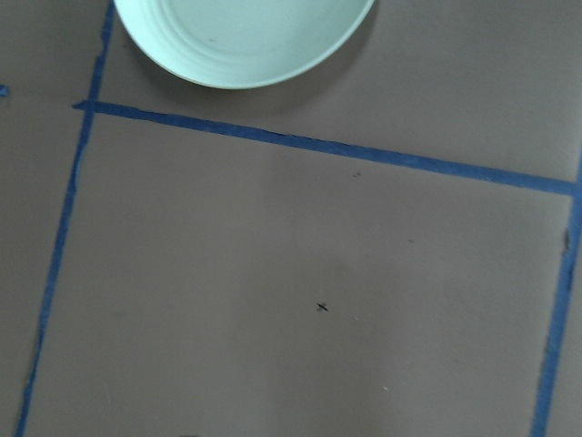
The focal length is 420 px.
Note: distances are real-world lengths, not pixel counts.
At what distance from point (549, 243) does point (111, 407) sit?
37.5 centimetres

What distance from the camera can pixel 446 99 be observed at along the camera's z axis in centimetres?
32.6

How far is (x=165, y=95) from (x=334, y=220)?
183 mm

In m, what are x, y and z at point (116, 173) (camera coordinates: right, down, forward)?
(-0.154, -0.038, 0.370)

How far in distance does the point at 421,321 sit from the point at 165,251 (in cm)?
21.5

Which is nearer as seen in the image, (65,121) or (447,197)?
(447,197)

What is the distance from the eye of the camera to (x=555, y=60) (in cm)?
31.4

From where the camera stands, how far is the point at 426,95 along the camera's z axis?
329mm

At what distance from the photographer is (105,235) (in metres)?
0.368

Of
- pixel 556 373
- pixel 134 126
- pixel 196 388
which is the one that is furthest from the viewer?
pixel 134 126

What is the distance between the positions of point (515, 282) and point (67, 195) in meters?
0.378

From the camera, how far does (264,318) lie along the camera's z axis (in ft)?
1.115

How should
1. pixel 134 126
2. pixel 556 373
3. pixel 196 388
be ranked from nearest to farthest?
pixel 556 373 → pixel 196 388 → pixel 134 126

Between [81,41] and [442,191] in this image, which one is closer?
[442,191]

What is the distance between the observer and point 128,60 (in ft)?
1.229

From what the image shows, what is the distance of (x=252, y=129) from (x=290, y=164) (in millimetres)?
44

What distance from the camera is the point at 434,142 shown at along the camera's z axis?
0.325 m

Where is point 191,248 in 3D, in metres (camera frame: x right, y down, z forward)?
(-0.085, 0.027, 0.354)

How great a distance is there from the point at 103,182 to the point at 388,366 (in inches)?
11.23

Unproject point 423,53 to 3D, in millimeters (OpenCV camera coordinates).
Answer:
(103, -129, 331)

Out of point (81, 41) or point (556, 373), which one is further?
point (81, 41)

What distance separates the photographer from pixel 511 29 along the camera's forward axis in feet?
1.051

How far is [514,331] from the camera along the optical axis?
30.8cm
